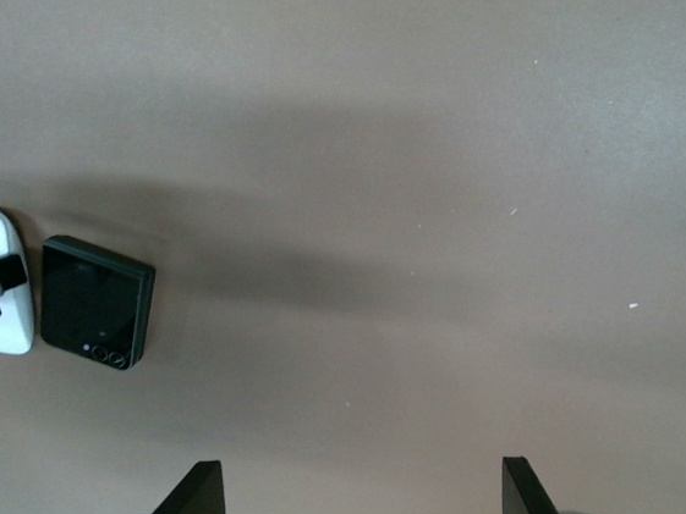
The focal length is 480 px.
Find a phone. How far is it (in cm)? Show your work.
Pixel: (98, 303)
Edge pixels: (42, 285), (147, 320)
Size in pixels = sqrt((147 - 42)^2 + (320 - 285)^2) = 111 px
Real size ≈ 7.6 cm
Distance from the camera = focal length * real size / size in pixels = 480 * 7.6 / 111 = 32.9 cm
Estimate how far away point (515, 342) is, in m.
0.318
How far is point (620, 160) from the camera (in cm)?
27.1
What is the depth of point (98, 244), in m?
0.330
